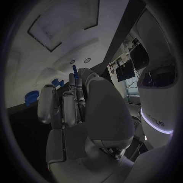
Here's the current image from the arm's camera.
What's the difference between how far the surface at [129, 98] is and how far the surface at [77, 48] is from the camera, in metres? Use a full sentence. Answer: The extra depth of the surface at [129, 98] over the surface at [77, 48] is 3.085 metres.
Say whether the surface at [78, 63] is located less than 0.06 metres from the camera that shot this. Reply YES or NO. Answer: NO
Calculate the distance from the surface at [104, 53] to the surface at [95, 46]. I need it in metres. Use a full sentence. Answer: In the real scene, the surface at [104, 53] and the surface at [95, 46] are separated by 0.081 metres, point to point.
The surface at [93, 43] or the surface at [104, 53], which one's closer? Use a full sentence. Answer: Between the surface at [104, 53] and the surface at [93, 43], the lens is nearest to the surface at [93, 43].
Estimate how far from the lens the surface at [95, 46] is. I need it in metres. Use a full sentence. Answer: Measured from the camera, the surface at [95, 46] is 0.104 metres away.
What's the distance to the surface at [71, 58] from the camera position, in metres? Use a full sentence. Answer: The z-distance from the camera to the surface at [71, 58] is 0.105 metres.
